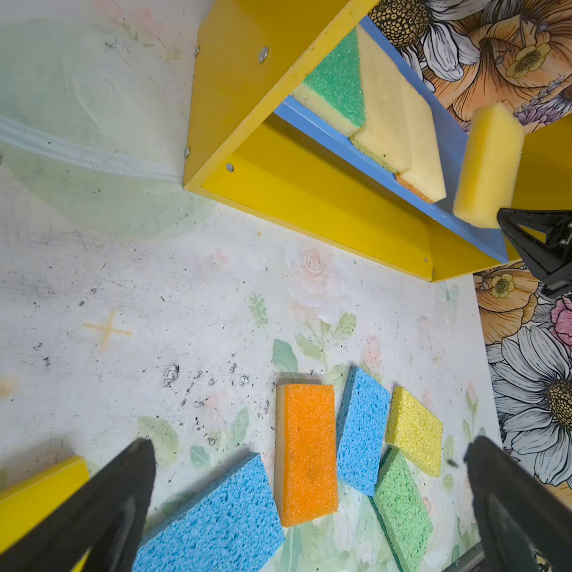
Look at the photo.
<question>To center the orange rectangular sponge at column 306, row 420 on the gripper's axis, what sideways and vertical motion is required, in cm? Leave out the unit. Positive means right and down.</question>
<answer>-0.3, 18.4</answer>
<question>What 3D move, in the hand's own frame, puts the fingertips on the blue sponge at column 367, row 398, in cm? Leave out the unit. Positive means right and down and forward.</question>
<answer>7.3, 22.7, 23.9</answer>
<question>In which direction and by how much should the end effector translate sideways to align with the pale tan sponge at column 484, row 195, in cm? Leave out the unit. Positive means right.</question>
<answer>18.3</answer>
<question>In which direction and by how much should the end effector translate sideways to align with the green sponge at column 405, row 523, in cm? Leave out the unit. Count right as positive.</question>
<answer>11.8</answer>
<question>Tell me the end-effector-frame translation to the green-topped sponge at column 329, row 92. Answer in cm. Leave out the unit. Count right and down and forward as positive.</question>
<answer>1.5, -9.4, 20.1</answer>
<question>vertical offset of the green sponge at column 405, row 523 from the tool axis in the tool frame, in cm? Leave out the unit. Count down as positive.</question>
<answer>34.8</answer>
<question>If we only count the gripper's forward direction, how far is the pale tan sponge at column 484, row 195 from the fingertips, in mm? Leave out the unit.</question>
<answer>271</answer>
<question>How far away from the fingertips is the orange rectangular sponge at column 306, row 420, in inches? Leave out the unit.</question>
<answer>9.9</answer>
